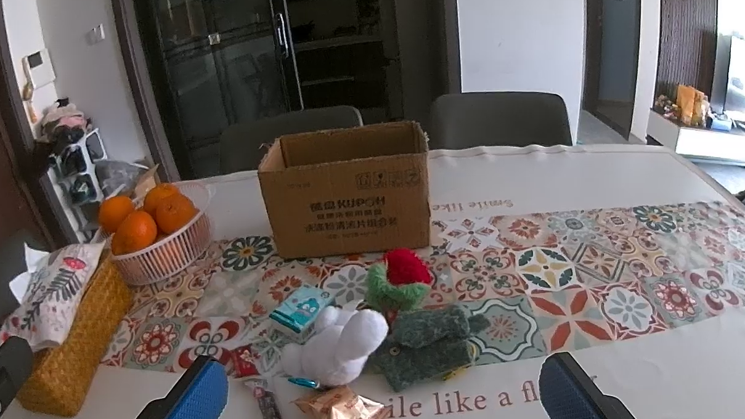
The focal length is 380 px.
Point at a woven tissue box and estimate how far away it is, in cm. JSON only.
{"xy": [73, 363], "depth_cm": 36.4}
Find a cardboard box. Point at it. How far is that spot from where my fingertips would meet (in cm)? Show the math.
Where the fingertips would meet: at (385, 352), depth ≈ 12.9 cm
Cardboard box: at (340, 191), depth ≈ 50.3 cm
Ahead = object depth − fingertip depth = 50.3 − 12.9 = 37.4 cm
Right of the fingertips ≈ -5.7 cm
Down from the fingertips ≈ -11.1 cm
Distance = √(ahead² + right² + down²) = √(37.4² + (-5.7)² + (-11.1)²) = 39.4 cm
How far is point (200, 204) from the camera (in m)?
0.696
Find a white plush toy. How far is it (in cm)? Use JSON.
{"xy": [333, 355], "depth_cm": 33.8}
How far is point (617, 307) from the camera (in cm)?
42.3
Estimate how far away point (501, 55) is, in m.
1.442
